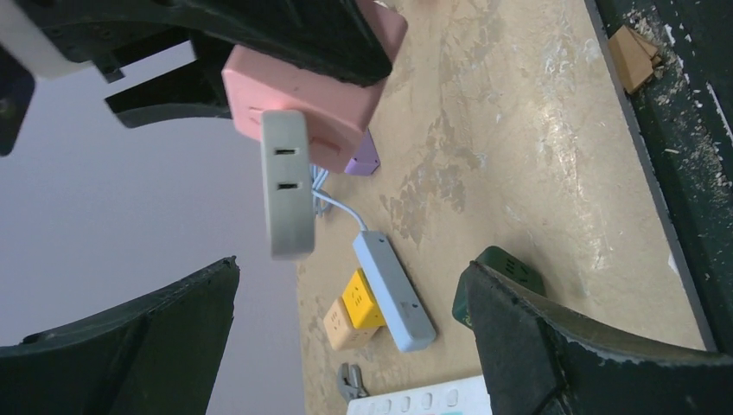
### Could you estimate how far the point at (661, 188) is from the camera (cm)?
The z-distance from the camera to the point at (661, 188) is 27.9 cm.

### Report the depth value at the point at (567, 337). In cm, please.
The point at (567, 337) lies at roughly 7.9 cm from the camera.

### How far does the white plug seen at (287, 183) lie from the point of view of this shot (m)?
The white plug seen at (287, 183) sits 0.127 m from the camera.

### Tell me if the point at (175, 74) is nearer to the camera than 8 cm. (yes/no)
No.

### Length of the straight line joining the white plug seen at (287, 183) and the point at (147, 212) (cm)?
The distance from the white plug seen at (287, 183) to the point at (147, 212) is 71.2 cm.

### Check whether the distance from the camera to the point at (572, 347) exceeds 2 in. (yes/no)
Yes.

